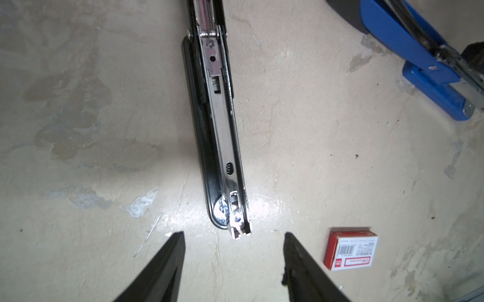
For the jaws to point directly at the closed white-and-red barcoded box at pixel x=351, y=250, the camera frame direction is down.
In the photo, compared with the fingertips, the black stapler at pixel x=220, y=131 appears higher.
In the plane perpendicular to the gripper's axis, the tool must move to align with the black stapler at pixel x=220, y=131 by 7 mm left and 42 mm up.
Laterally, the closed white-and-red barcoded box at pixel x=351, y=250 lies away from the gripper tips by 144 mm right.
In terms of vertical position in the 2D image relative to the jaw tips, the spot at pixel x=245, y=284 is further down.
